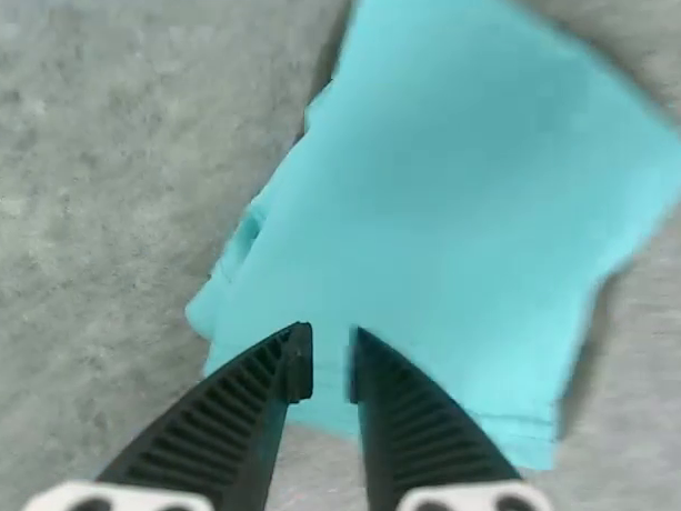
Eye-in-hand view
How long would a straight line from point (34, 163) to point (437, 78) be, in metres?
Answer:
0.160 meters.
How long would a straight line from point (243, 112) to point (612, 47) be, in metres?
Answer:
0.164 meters.
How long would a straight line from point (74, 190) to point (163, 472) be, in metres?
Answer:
0.155 meters.
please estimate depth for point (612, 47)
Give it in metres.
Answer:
0.220 meters.
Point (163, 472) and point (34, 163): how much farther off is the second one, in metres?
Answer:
0.117 meters.
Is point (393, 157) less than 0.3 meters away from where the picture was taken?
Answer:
Yes.
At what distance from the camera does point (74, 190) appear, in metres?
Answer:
0.200 meters.
